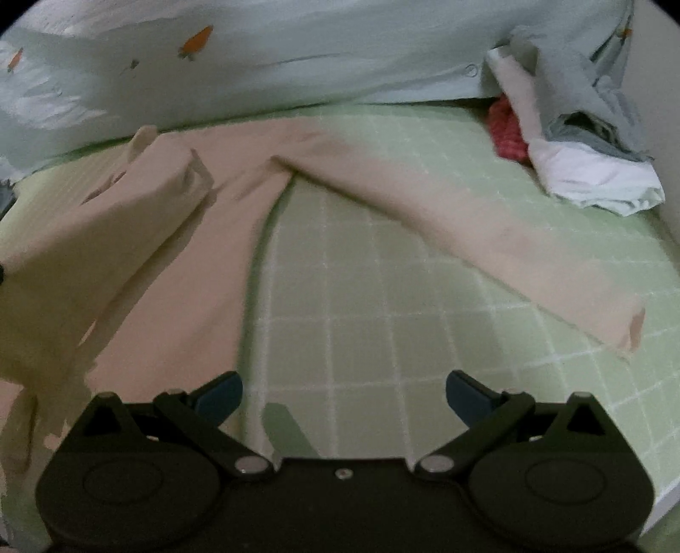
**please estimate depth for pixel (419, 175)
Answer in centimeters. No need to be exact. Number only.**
31

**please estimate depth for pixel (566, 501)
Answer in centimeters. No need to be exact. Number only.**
4

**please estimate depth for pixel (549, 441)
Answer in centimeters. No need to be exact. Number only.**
6

